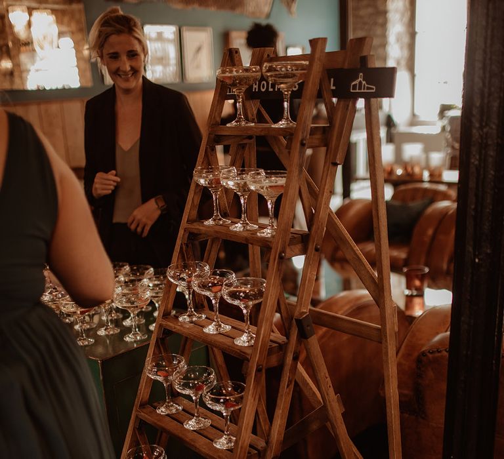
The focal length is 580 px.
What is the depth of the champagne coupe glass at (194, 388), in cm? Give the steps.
Endpoints: (194, 365), (194, 430)
Actual size ≈ 19.9 cm
Apparent size = 430 − 365 = 65 px
Depth = focal length × actual size / apparent size = 580 × 19.9 / 65 = 177.6 cm
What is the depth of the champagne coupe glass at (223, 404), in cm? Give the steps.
Endpoints: (230, 380), (217, 448)
Actual size ≈ 20.3 cm
Apparent size = √((230 − 217)² + (448 − 380)²) = 69 px
Depth = focal length × actual size / apparent size = 580 × 20.3 / 69 = 170.6 cm
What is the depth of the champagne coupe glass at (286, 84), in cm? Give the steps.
Endpoints: (285, 61), (285, 127)
Actual size ≈ 18.9 cm
Apparent size = 127 − 61 = 66 px
Depth = focal length × actual size / apparent size = 580 × 18.9 / 66 = 166.1 cm
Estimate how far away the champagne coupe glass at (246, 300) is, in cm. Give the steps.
Endpoints: (248, 276), (235, 344)
Actual size ≈ 20.3 cm
Apparent size = √((248 − 235)² + (344 − 276)²) = 69 px
Depth = focal length × actual size / apparent size = 580 × 20.3 / 69 = 170.6 cm
